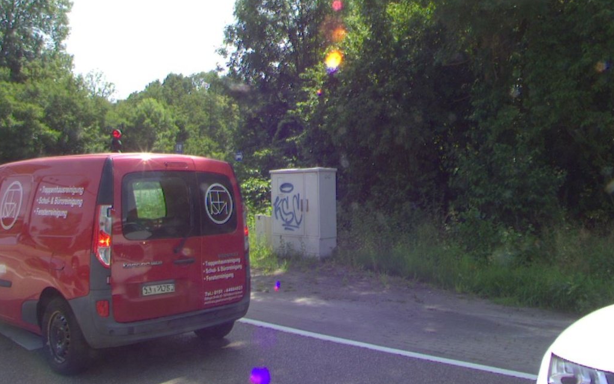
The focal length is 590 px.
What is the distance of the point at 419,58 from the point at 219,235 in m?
9.12

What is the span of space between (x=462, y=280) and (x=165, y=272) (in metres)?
5.19

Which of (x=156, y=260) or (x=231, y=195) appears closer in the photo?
(x=156, y=260)

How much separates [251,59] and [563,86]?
1094 cm

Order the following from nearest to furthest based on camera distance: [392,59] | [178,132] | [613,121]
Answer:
1. [613,121]
2. [392,59]
3. [178,132]

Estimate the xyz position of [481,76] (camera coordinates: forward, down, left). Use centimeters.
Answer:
(1219, -228, -358)

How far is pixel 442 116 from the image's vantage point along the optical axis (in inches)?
512

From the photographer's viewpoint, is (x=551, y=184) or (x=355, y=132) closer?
(x=551, y=184)

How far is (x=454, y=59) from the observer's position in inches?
510

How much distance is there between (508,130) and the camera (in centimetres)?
1113

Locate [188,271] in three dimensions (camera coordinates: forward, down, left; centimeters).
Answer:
(499, 65, 101)

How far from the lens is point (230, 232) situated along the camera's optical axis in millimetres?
5385

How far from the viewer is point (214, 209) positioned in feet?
17.2

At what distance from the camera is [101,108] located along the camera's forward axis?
60850 mm

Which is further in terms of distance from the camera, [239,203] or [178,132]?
[178,132]

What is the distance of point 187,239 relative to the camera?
16.2ft

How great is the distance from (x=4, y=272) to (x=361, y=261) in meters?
5.99

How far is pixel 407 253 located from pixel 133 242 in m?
6.45

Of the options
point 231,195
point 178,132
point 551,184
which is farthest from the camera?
point 178,132

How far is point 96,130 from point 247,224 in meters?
55.6

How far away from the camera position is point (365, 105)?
12.6 metres

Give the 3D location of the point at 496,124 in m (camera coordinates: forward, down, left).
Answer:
(11.42, -1.24, -3.63)

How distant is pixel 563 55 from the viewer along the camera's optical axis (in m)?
10.7
